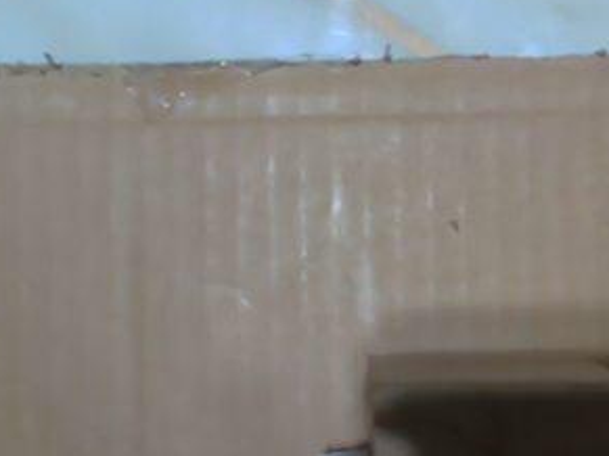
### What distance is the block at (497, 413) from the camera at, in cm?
roughly 16.5 centimetres

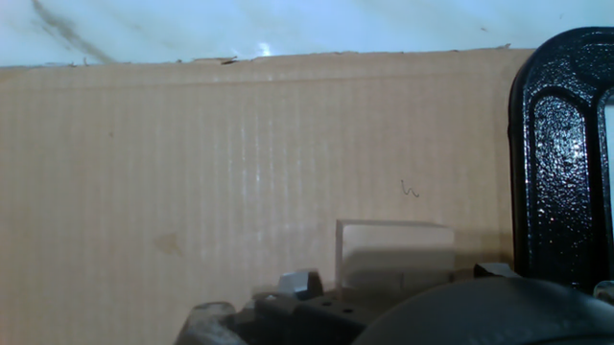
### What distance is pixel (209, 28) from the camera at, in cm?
roughly 25.8 centimetres

